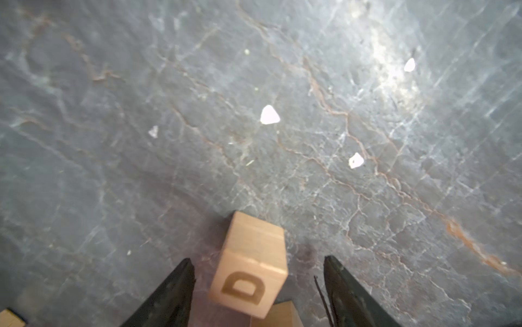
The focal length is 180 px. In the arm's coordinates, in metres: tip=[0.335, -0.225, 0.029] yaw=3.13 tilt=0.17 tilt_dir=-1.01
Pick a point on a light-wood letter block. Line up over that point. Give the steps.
Light-wood letter block: pixel (252, 268)
Going straight down, the gripper lands at: (259, 266)
Gap right in the picture: about -0.002 m
Gap up in the picture: about 0.011 m
Picture right, in the arm's axes = (cos(yaw), sin(yaw)) = (cos(3.13), sin(3.13)) = (-1.000, 0.012)
Picture up, in the arm's axes = (-sin(yaw), cos(yaw)) = (-0.012, -1.000)
Move = gap right * picture right + gap up * picture up = -0.002 * (-1.000, 0.012) + 0.011 * (-0.012, -1.000) = (0.002, -0.011) m
New position = tip + move = (0.335, -0.225) + (0.002, -0.011) = (0.337, -0.236) m
Length of the move = sqrt(0.002^2 + (-0.011)^2) = 0.011 m
Lined up before the move (within 0.02 m)? 0.011 < 0.02, so yes
